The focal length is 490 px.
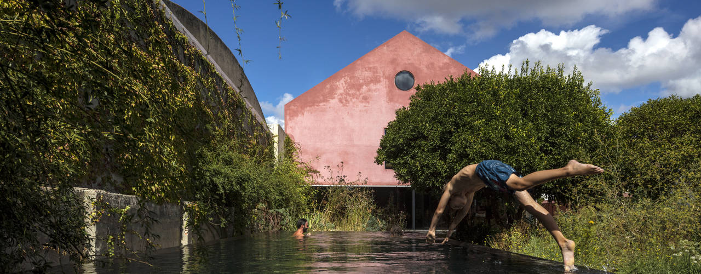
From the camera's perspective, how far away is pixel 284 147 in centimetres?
2281

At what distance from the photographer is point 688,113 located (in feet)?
72.4

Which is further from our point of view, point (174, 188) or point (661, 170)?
point (661, 170)

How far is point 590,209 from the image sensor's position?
356 inches

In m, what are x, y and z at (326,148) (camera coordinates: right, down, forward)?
(-1.22, 0.59, 24.44)

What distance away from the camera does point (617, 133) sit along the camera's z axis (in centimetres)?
1434

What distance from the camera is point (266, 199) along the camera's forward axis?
14367mm

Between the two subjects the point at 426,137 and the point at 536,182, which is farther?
the point at 426,137

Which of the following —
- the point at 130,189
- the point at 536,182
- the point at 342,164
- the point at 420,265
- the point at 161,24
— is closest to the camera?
the point at 536,182

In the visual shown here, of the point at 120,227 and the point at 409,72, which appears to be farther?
the point at 409,72

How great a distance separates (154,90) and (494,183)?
374cm

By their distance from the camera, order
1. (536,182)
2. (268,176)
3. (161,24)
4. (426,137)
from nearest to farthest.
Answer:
(536,182), (161,24), (268,176), (426,137)

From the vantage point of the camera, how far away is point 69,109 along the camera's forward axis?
5.00m

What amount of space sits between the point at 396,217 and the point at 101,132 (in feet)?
63.4

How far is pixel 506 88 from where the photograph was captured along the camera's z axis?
15.1 meters

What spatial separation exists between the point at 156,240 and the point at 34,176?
13.9ft

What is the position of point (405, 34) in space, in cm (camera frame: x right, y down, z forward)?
(281, -524, 2492)

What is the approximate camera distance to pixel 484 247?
8.34m

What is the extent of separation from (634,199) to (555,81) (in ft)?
18.6

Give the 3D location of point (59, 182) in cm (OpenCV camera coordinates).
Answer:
(-259, 40, 435)

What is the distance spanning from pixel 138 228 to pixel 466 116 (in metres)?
9.83

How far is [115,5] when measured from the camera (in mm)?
6820

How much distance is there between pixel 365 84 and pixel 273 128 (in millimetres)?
6284
